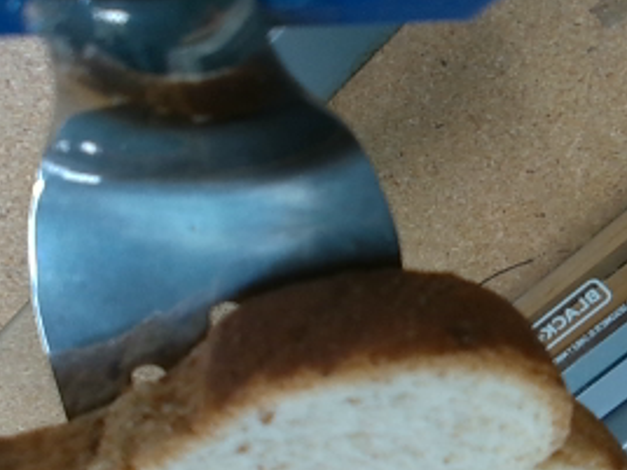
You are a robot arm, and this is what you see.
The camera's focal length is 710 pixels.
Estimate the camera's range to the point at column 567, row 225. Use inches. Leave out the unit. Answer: 11.6
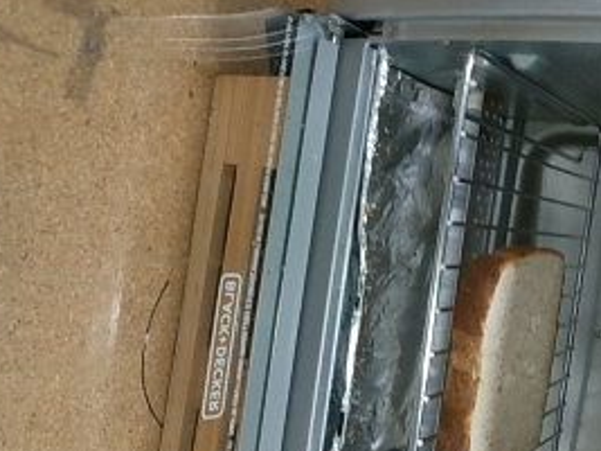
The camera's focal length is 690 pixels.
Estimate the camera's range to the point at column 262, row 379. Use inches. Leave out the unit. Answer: 11.9
